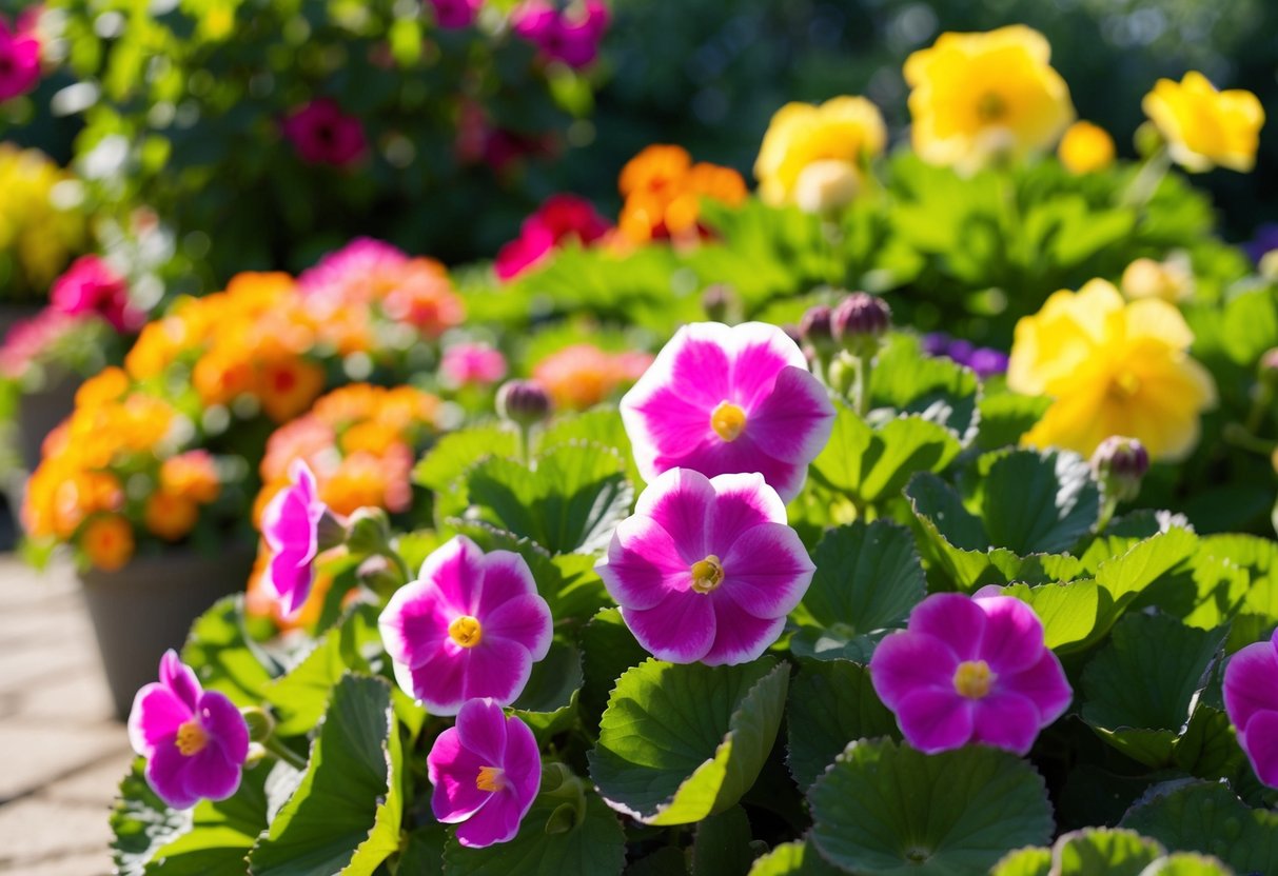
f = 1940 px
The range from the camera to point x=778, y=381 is 51.0 cm.
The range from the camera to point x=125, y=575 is 99.0 cm.
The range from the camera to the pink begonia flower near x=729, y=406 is 51.5 cm.
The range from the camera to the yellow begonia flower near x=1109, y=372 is 67.1 cm.
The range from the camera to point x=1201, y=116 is 82.7 cm.
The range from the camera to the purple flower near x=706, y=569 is 48.9 cm.
